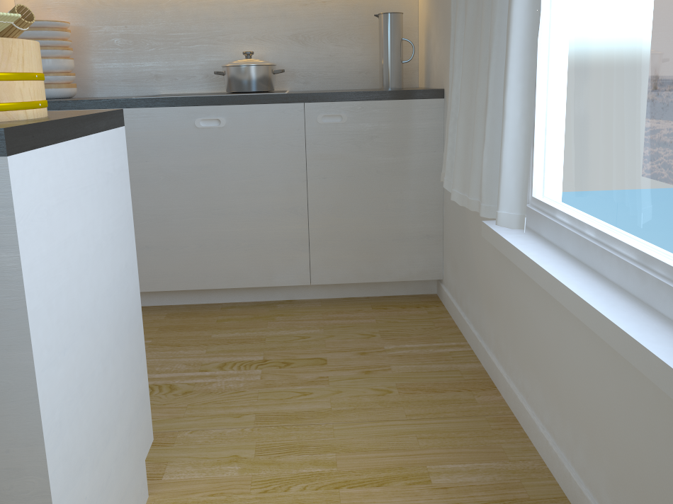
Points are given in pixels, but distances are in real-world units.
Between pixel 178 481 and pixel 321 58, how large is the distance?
219 centimetres

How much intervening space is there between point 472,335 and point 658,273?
3.76ft

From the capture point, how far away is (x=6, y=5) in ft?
9.50

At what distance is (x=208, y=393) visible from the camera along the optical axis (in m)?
2.10

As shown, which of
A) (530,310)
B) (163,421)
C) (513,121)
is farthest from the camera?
(163,421)

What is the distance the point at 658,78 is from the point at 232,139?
70.3 inches

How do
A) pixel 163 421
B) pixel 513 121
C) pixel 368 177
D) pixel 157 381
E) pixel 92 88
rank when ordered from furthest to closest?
pixel 92 88, pixel 368 177, pixel 157 381, pixel 163 421, pixel 513 121

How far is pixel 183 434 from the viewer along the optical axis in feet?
6.12

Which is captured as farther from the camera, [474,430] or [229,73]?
[229,73]

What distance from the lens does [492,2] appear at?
5.24 ft

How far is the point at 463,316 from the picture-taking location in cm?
250

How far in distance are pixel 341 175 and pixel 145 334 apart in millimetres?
1053

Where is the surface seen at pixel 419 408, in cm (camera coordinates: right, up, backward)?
(26, -48, -198)

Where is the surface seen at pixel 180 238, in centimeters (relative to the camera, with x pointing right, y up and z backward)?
(-68, 6, -274)

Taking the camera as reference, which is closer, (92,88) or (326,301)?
(326,301)

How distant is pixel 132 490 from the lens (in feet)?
4.78

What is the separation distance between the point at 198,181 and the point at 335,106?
2.21ft

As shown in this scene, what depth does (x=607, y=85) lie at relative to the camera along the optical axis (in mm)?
1427

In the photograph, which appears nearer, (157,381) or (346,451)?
(346,451)

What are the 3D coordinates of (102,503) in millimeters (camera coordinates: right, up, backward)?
(-455, -487, -1252)

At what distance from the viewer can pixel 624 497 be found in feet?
4.25

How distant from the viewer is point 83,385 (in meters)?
1.16

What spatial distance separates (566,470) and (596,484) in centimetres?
14
